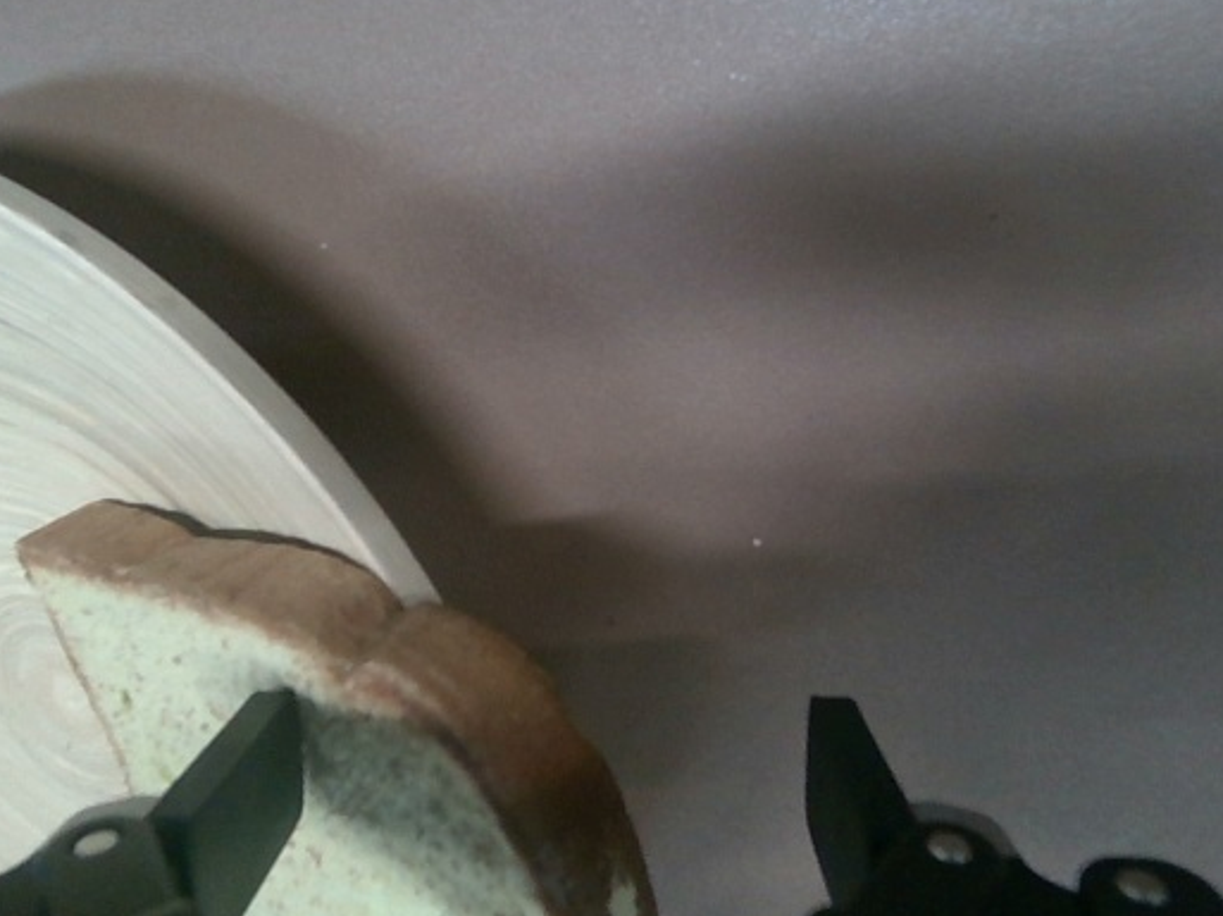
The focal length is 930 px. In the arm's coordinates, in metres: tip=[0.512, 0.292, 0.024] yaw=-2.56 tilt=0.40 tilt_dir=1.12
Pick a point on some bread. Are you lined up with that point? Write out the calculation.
Bread: at (463, 828)
Spot straight below the gripper: (565, 726)
Gap right in the image: about -0.004 m
Gap up in the image: about 0.004 m
Image right, in the arm's axes = (cos(yaw), sin(yaw)) = (cos(-2.56), sin(-2.56)) = (-0.836, -0.549)
Image up, in the arm's axes = (-sin(yaw), cos(yaw)) = (0.549, -0.836)
Move = gap right * image right + gap up * image up = -0.004 * (-0.836, -0.549) + 0.004 * (0.549, -0.836) = (0.006, -0.001) m
New position = tip + move = (0.512, 0.292) + (0.006, -0.001) = (0.518, 0.291) m
Length of the move = sqrt(0.006^2 + (-0.001)^2) = 0.006 m
Lined up (within 0.02 m)? 0.006 < 0.02, so yes
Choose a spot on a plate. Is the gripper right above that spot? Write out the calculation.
Plate: at (39, 380)
Spot straight below the gripper: (565, 726)
Gap right in the image: about -0.116 m
Gap up in the image: about 0.053 m
Image right, in the arm's axes = (cos(yaw), sin(yaw)) = (cos(-2.56), sin(-2.56)) = (-0.836, -0.549)
Image up, in the arm's axes = (-sin(yaw), cos(yaw)) = (0.549, -0.836)
Move = gap right * image right + gap up * image up = -0.116 * (-0.836, -0.549) + 0.053 * (0.549, -0.836) = (0.126, 0.019) m
New position = tip + move = (0.512, 0.292) + (0.126, 0.019) = (0.638, 0.311) m
Length of the move = sqrt(0.126^2 + 0.019^2) = 0.127 m
Lined up (within 0.02 m)? 0.127 >= 0.02, so no
